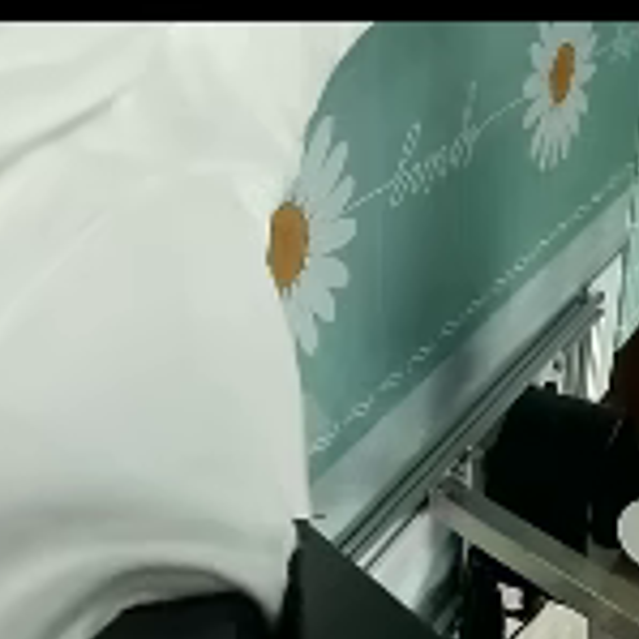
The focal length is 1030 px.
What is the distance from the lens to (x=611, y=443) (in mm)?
649

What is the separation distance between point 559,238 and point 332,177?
319 mm

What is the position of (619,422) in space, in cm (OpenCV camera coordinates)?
(19.1, 6.6, 66.0)

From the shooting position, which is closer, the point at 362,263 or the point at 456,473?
the point at 362,263

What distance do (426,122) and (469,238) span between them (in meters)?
0.098

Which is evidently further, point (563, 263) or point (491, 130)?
point (563, 263)

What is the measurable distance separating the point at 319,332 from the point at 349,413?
62 mm

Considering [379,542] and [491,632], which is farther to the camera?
[491,632]

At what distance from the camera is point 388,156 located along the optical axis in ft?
1.677

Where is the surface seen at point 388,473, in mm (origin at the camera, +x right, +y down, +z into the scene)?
(39, 89, 588)

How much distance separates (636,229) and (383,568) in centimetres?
44.4

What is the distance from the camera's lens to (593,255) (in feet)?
2.701

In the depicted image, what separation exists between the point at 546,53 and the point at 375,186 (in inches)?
8.21

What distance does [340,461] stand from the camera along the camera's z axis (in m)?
0.536

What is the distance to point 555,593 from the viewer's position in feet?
1.811

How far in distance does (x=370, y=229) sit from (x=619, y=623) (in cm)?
23.8

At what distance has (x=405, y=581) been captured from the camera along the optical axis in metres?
0.641

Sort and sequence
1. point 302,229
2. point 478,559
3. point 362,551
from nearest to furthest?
point 302,229 → point 362,551 → point 478,559

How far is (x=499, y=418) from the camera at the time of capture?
2.211 ft

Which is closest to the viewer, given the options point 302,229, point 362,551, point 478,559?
point 302,229

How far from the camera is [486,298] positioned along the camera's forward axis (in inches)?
25.79

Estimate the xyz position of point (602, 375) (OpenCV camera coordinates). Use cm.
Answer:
(25.0, 5.0, 91.9)

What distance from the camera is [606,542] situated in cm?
63.9
